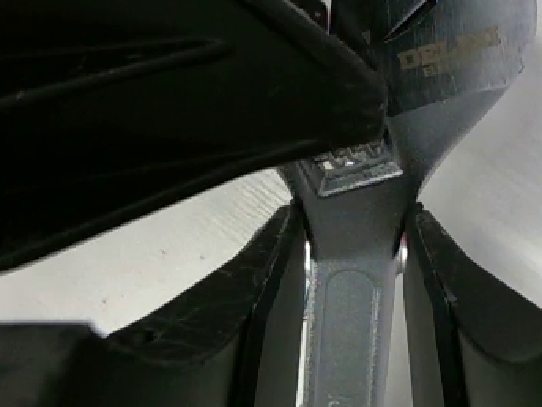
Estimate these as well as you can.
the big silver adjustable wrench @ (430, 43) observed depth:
11.4cm.
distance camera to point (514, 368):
4.1cm.
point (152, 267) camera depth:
25.4cm.
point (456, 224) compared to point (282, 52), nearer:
Point (282, 52).
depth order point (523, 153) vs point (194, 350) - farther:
Point (523, 153).
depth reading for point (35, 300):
28.9cm.
